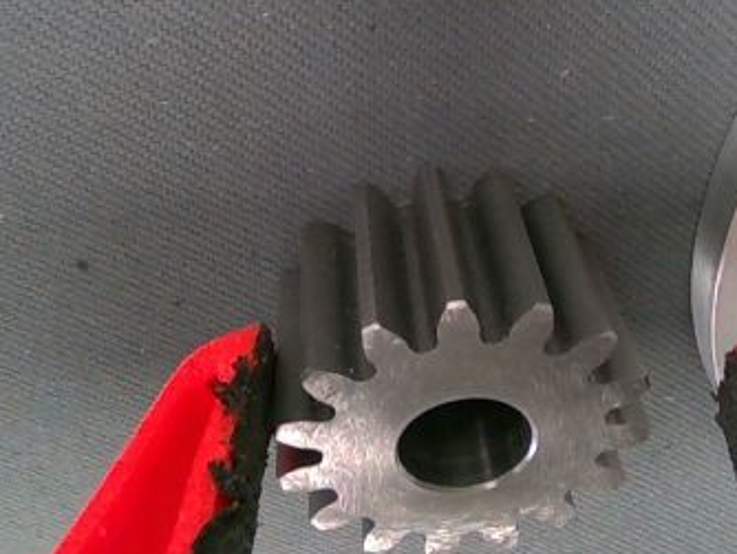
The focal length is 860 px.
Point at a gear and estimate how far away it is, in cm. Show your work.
Location: (462, 380)
Edges: (279, 364), (636, 364)
Size in the image = 636 - 279 = 357 px
Physical size: about 3.9 cm
Distance = focal length * physical size / size in the image = 860 * 3.9 / 357 = 9.4 cm
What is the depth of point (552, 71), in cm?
9.7
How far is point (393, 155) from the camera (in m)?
0.102
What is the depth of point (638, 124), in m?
0.103
